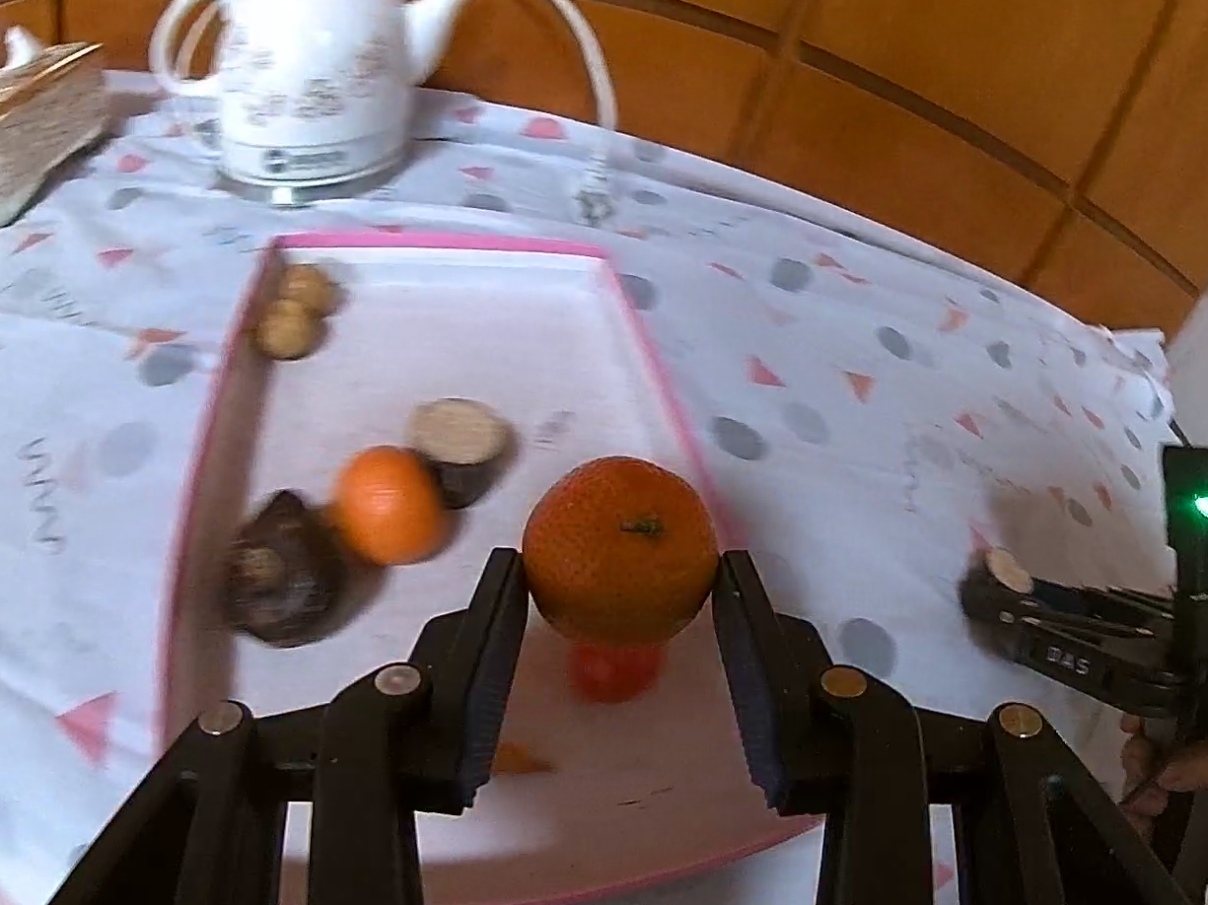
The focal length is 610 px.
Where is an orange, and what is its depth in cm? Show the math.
Location: (619, 542)
Opposite edges: (523, 551), (717, 551)
Size in the image = 717 - 523 = 194 px
Actual size: about 3.6 cm
Depth = focal length * actual size / size in the image = 610 * 3.6 / 194 = 11.3 cm
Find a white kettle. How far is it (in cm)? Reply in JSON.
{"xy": [323, 57], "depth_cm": 29.8}
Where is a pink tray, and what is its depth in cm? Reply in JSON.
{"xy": [515, 324], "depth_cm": 31.0}
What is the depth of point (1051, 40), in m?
0.397
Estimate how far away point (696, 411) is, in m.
0.303
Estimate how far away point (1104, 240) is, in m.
0.543
